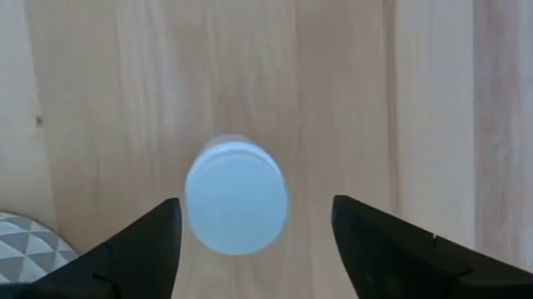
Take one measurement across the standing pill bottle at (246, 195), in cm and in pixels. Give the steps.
True span: about 3.5 cm
Endpoints: (184, 195), (287, 195)
Apparent span = 287 - 184 = 103 px
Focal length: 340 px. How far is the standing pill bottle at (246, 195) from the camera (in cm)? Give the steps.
Distance = focal length * true span / apparent span = 340 * 3.5 / 103 = 11.6 cm
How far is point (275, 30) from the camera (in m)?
0.177
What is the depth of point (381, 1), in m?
0.176
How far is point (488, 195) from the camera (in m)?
0.186
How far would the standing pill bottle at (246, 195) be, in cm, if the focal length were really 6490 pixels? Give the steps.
Distance = focal length * true span / apparent span = 6490 * 3.5 / 103 = 220.5 cm
